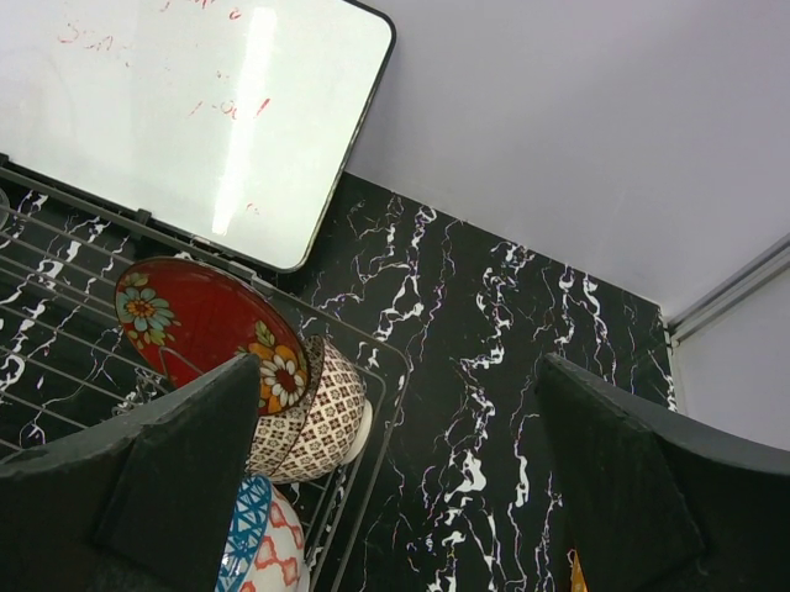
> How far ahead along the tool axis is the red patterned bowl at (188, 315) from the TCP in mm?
About 145 mm
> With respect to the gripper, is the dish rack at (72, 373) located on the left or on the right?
Left
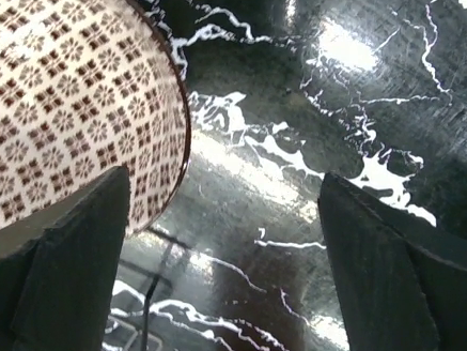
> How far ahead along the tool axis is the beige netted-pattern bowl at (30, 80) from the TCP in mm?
About 55 mm
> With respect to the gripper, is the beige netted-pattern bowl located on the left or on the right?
Left
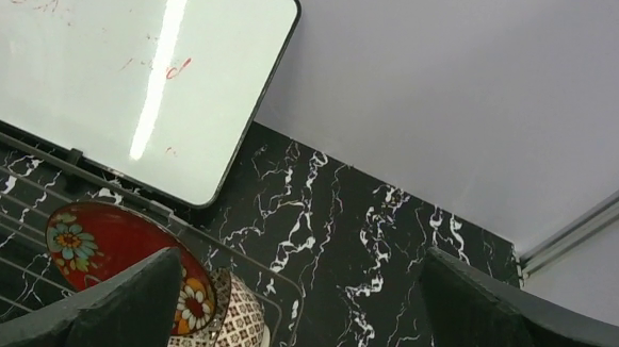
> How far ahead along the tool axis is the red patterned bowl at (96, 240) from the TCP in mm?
About 125 mm
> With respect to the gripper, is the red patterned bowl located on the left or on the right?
Left
